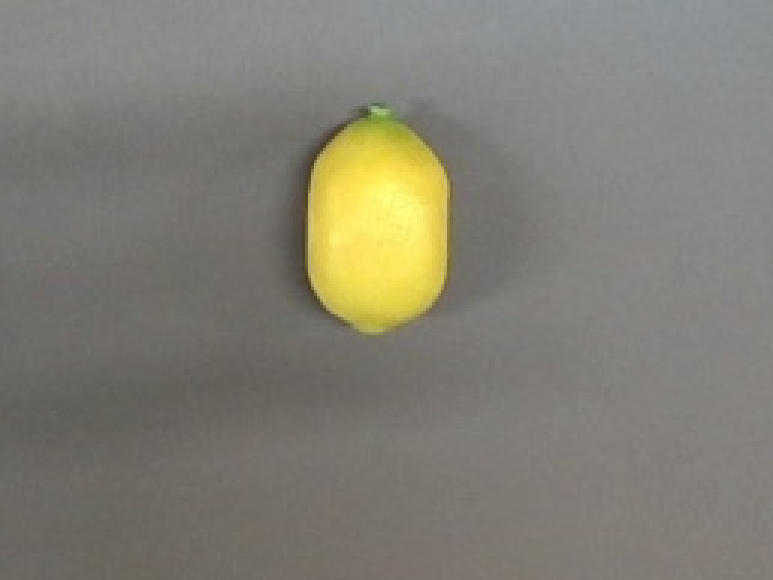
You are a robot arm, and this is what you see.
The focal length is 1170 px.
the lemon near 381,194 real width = 5.5 cm
